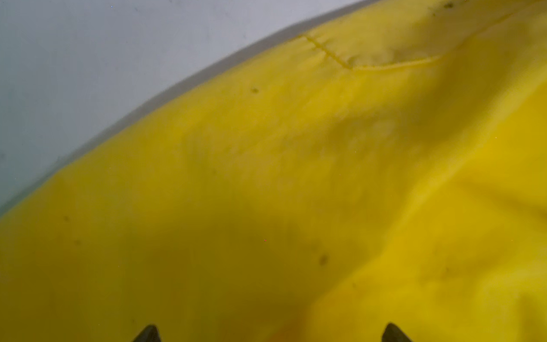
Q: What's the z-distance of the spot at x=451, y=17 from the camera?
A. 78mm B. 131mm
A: B
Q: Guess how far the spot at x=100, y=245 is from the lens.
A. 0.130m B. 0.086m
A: A
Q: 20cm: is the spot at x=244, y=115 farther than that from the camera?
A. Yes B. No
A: B
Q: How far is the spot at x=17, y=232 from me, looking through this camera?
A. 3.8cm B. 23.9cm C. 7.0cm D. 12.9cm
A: D
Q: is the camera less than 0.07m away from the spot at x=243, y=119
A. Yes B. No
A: B
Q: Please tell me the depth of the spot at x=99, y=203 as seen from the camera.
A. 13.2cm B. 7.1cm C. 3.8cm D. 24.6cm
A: A
